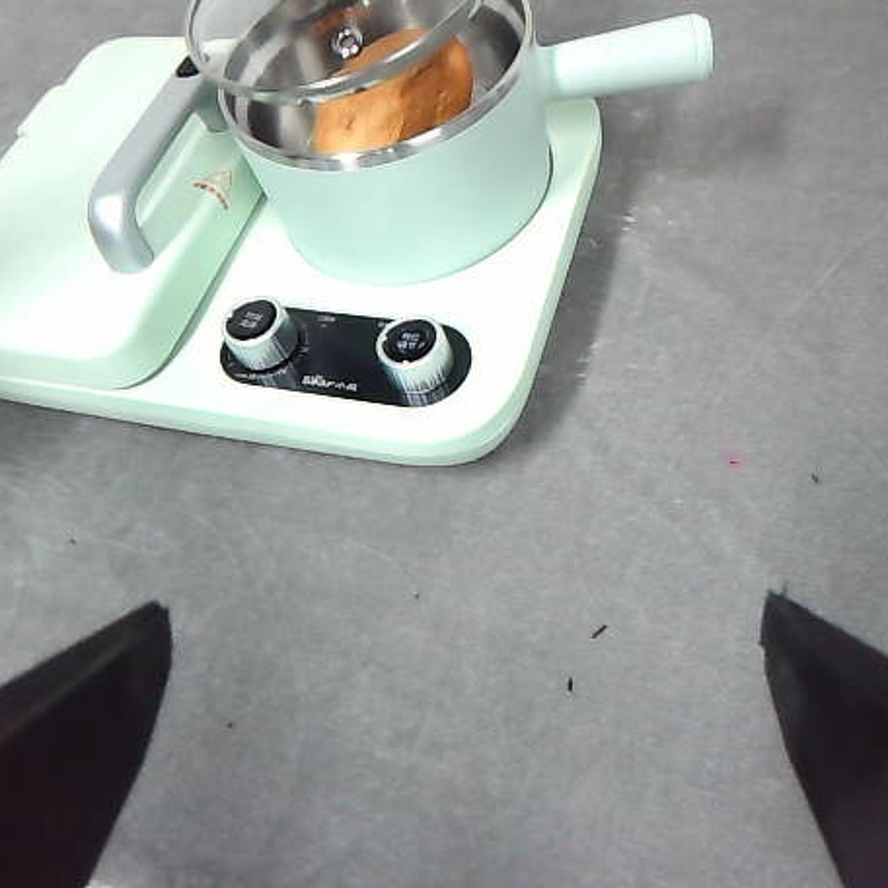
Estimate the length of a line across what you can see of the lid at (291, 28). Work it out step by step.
Actual size ≈ 13.2 cm
Endpoints: (187, 28), (462, 28)
Apparent size = 462 − 187 = 275 px
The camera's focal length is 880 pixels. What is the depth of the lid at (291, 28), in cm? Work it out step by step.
Depth = focal length × actual size / apparent size = 880 × 13.2 / 275 = 42.2 cm
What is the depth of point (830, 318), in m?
0.455
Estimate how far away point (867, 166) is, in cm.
50.7
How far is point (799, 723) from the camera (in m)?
0.109
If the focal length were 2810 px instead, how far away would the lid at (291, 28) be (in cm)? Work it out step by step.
Depth = focal length × actual size / apparent size = 2810 × 13.2 / 275 = 134.9 cm
